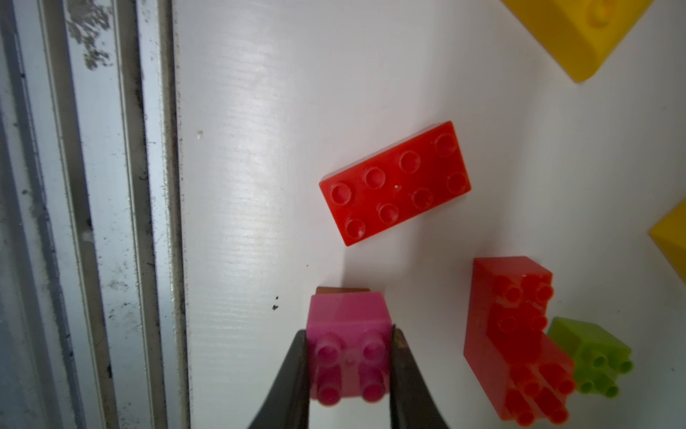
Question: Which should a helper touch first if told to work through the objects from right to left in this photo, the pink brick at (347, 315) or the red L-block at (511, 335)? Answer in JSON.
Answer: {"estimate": "the red L-block"}

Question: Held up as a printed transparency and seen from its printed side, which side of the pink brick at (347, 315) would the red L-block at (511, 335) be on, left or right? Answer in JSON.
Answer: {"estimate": "right"}

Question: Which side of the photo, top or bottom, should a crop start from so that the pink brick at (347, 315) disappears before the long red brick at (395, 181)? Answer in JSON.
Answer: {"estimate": "bottom"}

